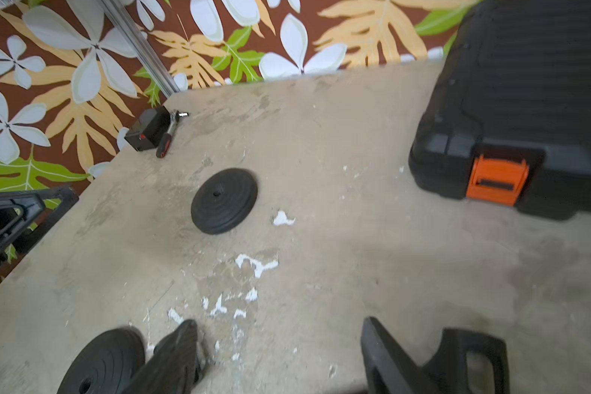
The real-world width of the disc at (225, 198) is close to eleven centimetres.
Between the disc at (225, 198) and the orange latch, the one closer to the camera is the orange latch.
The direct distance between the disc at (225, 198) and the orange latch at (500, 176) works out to thirty-one centimetres.
